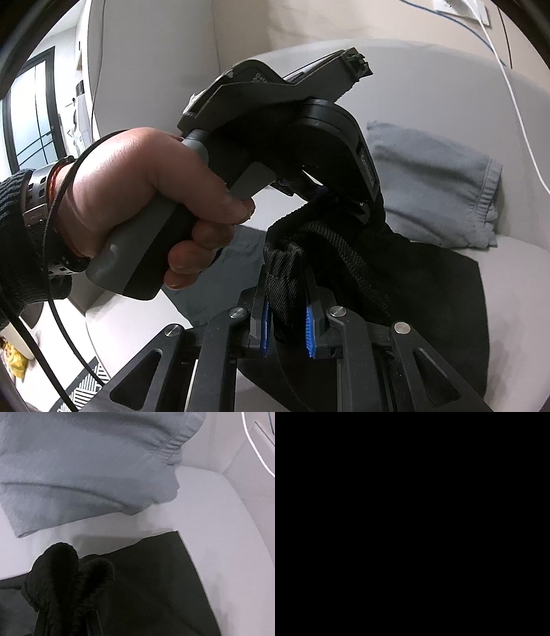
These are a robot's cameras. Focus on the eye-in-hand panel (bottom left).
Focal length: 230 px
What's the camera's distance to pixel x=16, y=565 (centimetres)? 23
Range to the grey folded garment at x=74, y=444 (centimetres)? 28
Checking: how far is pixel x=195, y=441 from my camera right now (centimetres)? 51
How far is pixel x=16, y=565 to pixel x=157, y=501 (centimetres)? 23
